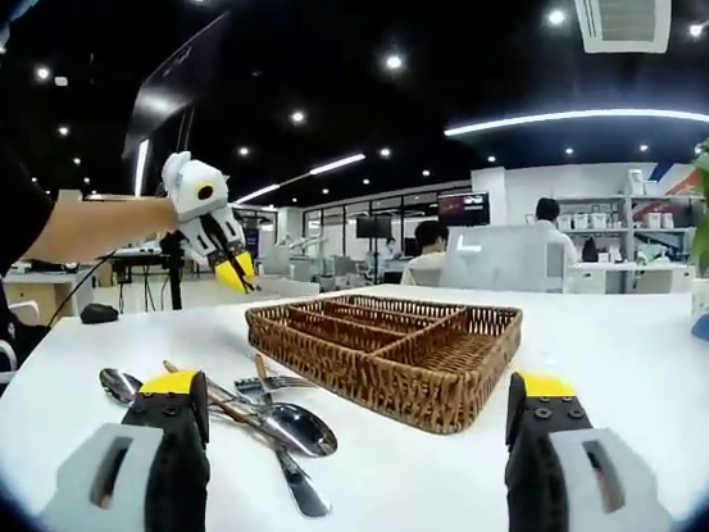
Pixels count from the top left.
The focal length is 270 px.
Q1. Give me the depth of point (123, 318). Measure in m.
A1. 0.44

Q2. How far away does point (222, 335) sit from the point where this was shot in m?
A2. 0.43

Q3. please estimate depth for point (416, 218)
Measure in m.
A3. 5.65

Q4. At what distance from the camera does point (267, 181) appear in m?
A4. 5.53

Q5. what is distance of point (530, 309) to the camera
Measure in m.
A5. 0.56

